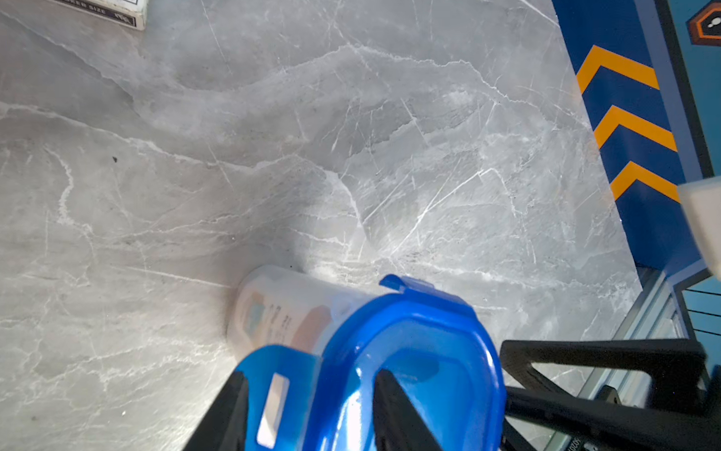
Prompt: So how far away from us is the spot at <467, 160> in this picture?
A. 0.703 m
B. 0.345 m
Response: B. 0.345 m

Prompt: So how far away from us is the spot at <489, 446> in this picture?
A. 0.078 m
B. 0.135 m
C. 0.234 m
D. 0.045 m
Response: B. 0.135 m

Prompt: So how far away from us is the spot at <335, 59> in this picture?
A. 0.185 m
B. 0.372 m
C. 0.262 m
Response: C. 0.262 m

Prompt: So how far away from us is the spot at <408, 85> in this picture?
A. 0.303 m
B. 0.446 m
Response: A. 0.303 m

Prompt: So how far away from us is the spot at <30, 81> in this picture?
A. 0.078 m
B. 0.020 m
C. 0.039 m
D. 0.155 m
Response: D. 0.155 m

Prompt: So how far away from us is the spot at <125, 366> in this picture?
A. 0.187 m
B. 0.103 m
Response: A. 0.187 m

